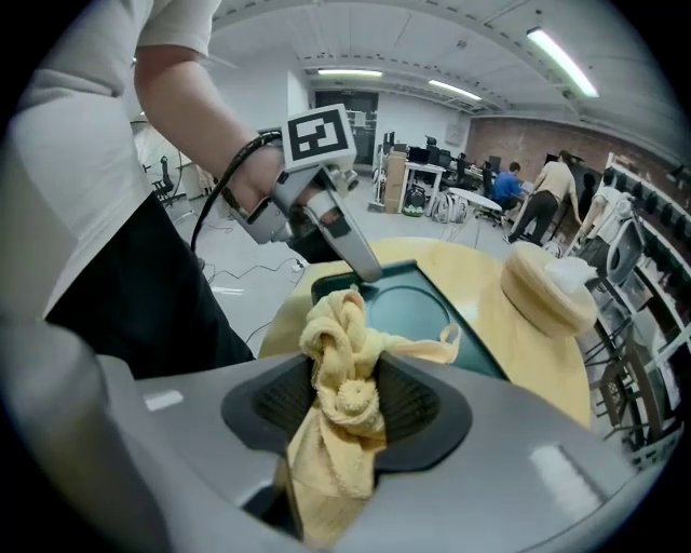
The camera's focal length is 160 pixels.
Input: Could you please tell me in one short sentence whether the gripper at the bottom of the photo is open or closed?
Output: The gripper is closed around a yellow cloth.
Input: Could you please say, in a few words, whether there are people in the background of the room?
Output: Yes, there are.
Input: Compared with pixel 275,275, is pixel 272,215 farther from the camera? True or false?
Output: False
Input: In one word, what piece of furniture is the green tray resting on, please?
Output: Table
Input: When you look at this picture and think about how far things are from the camera, which would you say is nearer, pixel 420,291 or pixel 313,345?
Output: Pixel 313,345
Input: Which sits in front relative to the camera, pixel 438,197 or the box near 416,308?
Output: The box near 416,308
